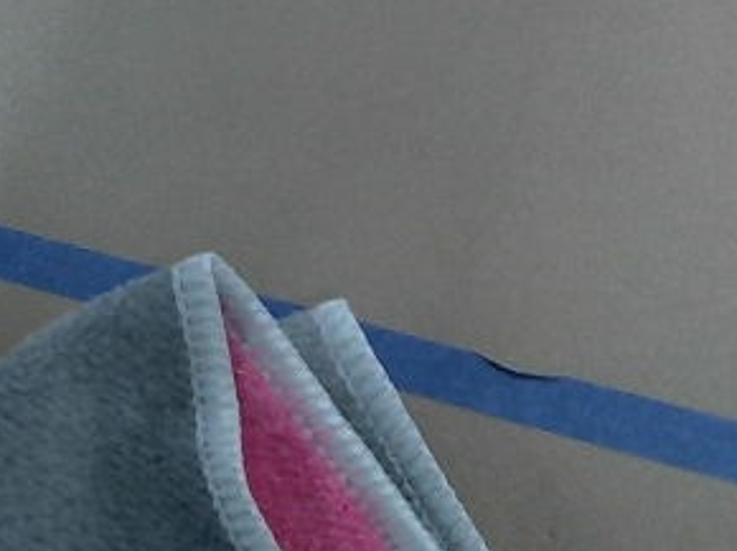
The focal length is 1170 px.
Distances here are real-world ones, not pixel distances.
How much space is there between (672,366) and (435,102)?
6.7cm

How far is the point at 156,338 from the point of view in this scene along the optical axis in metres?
0.189

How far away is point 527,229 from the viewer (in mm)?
209

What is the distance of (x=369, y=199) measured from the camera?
0.215 meters

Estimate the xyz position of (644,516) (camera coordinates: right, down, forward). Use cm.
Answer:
(4.4, 3.8, 18.5)

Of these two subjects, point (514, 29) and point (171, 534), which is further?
point (514, 29)

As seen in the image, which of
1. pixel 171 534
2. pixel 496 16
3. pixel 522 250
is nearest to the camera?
pixel 171 534

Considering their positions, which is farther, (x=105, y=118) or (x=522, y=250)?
(x=105, y=118)

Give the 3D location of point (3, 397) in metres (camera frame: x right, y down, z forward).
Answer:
(-0.061, 0.020, 0.194)

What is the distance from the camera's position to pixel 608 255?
20.5cm

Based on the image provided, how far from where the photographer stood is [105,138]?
229 millimetres

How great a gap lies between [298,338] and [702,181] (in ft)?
0.251

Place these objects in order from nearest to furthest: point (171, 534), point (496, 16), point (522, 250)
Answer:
point (171, 534)
point (522, 250)
point (496, 16)

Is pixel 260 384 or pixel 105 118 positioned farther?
pixel 105 118

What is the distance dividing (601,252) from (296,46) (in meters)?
0.073

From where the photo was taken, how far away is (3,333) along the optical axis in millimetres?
214

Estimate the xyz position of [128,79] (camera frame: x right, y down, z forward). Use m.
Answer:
(-0.047, -0.038, 0.234)

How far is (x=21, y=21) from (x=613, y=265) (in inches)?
5.13

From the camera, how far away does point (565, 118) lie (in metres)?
0.217

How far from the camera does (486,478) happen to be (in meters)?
0.190

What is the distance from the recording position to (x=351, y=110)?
224 millimetres

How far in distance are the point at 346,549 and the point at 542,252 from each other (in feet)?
0.209

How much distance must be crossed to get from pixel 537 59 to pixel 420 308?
0.055m
